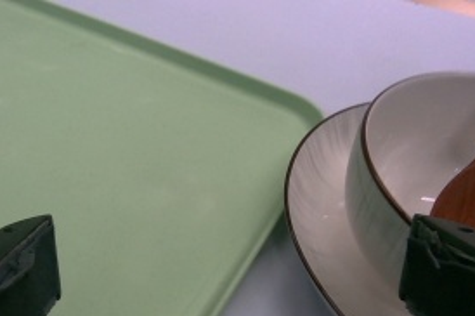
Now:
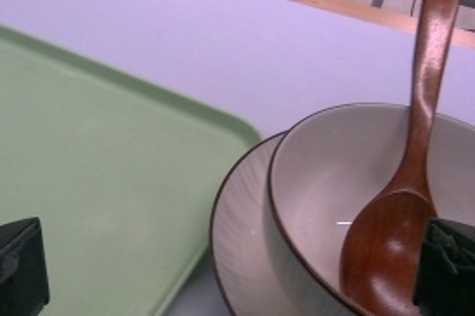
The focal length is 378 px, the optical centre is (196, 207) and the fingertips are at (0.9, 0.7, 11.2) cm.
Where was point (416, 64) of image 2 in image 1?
out of view
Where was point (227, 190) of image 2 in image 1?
[298, 163]
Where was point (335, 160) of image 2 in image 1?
[415, 132]
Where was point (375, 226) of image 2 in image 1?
[463, 199]
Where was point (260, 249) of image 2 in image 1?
[338, 224]
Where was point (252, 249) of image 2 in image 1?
[325, 226]
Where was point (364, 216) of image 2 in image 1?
[452, 188]
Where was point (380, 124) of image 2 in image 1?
[467, 94]
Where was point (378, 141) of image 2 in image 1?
[463, 113]
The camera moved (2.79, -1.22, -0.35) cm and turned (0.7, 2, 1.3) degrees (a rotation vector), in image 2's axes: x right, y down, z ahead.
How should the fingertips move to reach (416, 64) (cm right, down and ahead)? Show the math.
Same point in image 1: out of view, so can't triangulate
Depth ≈ 17.2 cm
Right of the camera = (x - centre x) · depth / focal length = (416 - 196) · 17.2 / 378 = 10.0 cm
Down from the camera = (y - centre y) · depth / focal length = (64 - 207) · 17.2 / 378 = -6.5 cm
From the fingertips = (right, down, depth) - fingertips = (10.0, -6.5, 17.2) - (0.9, 0.7, 11.2) = (9.1, -7.2, 6.0) cm
Is that point where the fingertips would close? no
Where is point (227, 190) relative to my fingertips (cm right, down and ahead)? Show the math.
Same point in image 1: (298, 163)
Lens distortion: small
With the camera's turn undone = (298, 163) rotated by (-0.7, -2, -1.3) degrees = (283, 166)
Parallax in x = 283 - 227 = 56 px
Pixels from centre = 283 - 196 = 87 px
Depth = (focal length · move right - pixels from centre · move ahead) / parallax = (378 · 2.79 - 87 · (-0.35)) / 56 = (1054.62 - (-30.45)) / 56 = 1085.07 / 56 = 19.4 cm
Right of the camera = (x - centre x) · depth / focal length = (227 - 196) · 19.4 / 378 = 1.6 cm
Down from the camera = (y - centre y) · depth / focal length = (190 - 207) · 19.4 / 378 = -0.9 cm
From the fingertips = (right, down, depth) - fingertips = (1.6, -0.9, 19.4) - (0.9, 0.7, 11.2) = (0.7, -1.6, 8.2) cm
Is that point where the fingertips would close? no
